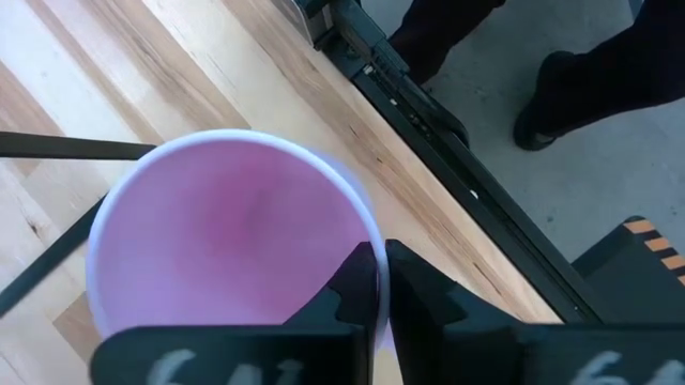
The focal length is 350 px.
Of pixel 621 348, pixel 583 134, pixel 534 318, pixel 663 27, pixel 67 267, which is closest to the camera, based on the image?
pixel 621 348

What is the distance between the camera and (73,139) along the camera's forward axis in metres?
0.139

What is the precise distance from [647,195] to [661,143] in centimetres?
13.9

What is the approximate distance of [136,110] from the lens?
0.193m

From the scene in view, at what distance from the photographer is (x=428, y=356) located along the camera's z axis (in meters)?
0.064

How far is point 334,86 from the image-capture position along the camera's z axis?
0.178 meters

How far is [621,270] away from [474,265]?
1.054 meters

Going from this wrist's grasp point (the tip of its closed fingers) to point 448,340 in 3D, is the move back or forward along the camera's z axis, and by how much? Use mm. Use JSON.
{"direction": "back", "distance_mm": 55}

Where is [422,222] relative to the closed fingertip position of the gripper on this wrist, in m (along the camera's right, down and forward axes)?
(0.029, -0.005, 0.069)

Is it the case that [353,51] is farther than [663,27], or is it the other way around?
[663,27]

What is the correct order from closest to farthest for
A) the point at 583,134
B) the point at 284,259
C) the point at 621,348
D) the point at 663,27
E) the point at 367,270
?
the point at 621,348 → the point at 367,270 → the point at 284,259 → the point at 663,27 → the point at 583,134

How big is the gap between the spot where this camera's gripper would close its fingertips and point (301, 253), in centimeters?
5.3

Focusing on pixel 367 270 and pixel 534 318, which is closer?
pixel 367 270

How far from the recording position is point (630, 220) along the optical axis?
93.6 centimetres

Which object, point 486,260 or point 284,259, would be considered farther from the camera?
point 486,260

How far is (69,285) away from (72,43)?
14.2cm

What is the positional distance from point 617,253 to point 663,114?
386 mm

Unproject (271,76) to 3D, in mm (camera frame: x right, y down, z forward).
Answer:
(-39, -63, 182)

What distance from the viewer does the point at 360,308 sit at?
0.211 ft

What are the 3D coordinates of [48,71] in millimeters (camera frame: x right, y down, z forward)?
(-172, -72, 198)

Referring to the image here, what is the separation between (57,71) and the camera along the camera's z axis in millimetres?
197

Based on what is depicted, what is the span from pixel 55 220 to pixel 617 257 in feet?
3.922

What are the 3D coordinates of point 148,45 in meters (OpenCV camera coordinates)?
(-0.109, -0.083, 0.189)

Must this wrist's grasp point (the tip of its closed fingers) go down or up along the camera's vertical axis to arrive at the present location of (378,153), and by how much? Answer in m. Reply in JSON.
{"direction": "up", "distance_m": 0.041}

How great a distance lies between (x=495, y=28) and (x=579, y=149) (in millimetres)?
402

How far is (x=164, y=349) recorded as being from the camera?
35 millimetres

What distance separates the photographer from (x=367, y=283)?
0.249 feet
